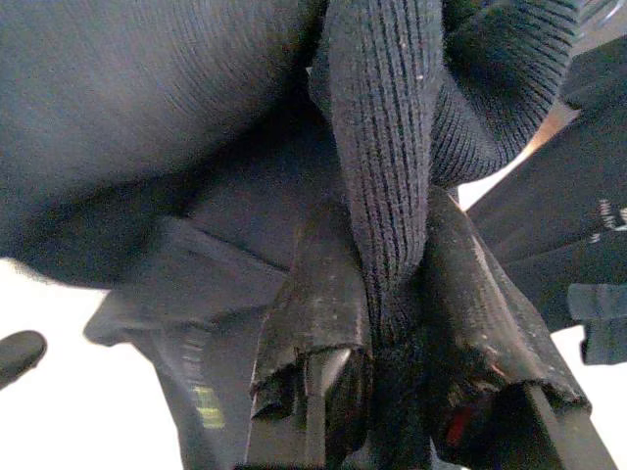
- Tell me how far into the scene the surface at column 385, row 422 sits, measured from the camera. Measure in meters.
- It's roughly 0.07 m from the lens.
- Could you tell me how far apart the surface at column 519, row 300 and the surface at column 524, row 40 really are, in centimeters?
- Somewhere around 5 cm.
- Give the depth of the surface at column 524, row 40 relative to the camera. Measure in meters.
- I'd estimate 0.07 m.
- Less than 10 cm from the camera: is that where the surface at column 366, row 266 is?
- yes
